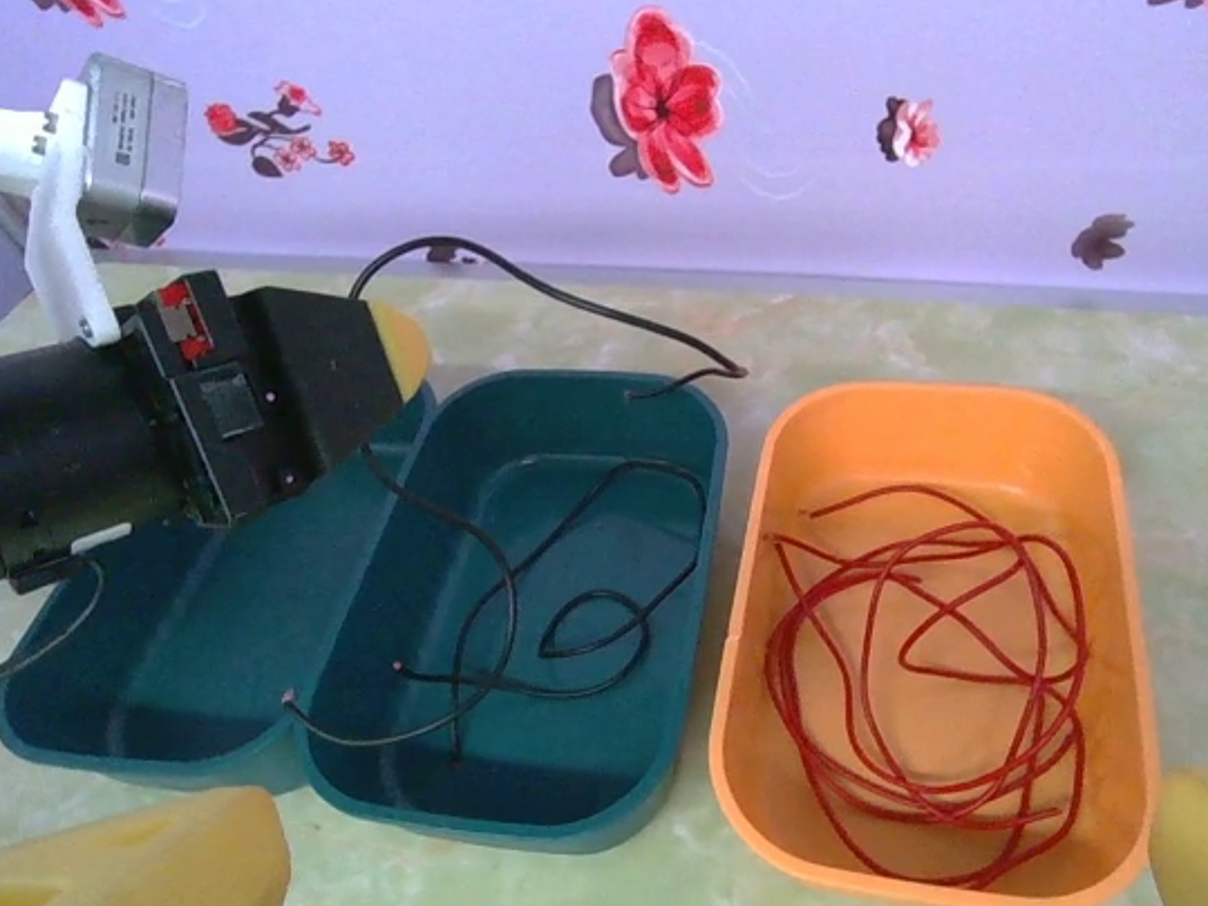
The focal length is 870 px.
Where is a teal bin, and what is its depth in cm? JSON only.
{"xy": [716, 421], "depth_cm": 44.3}
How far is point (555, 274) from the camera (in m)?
0.666
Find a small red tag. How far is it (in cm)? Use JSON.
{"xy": [182, 314], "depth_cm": 22.9}
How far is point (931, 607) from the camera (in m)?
0.430
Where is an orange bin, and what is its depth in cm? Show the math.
Position in the image: (1119, 616)
Edge pixels: (729, 613), (1148, 672)
Size in pixels = sqrt((1148 - 729)^2 + (672 - 613)^2) = 423 px
Actual size ≈ 16.5 cm
Depth = focal length * actual size / size in pixels = 870 * 16.5 / 423 = 33.9 cm
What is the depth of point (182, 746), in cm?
43.6
